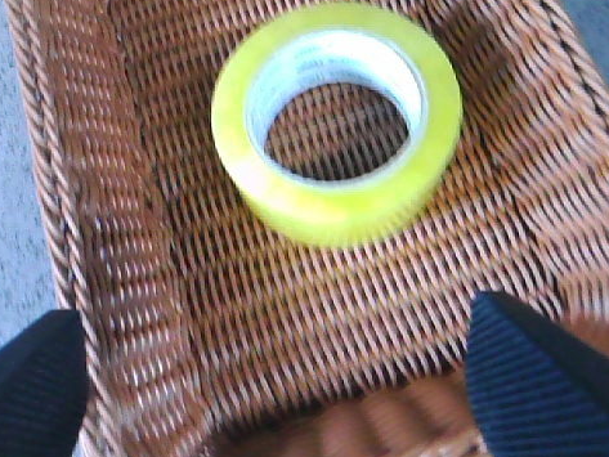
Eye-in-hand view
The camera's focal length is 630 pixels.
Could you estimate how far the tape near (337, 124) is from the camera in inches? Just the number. 13.0
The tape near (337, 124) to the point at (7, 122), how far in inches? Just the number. 7.6
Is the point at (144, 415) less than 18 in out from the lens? Yes
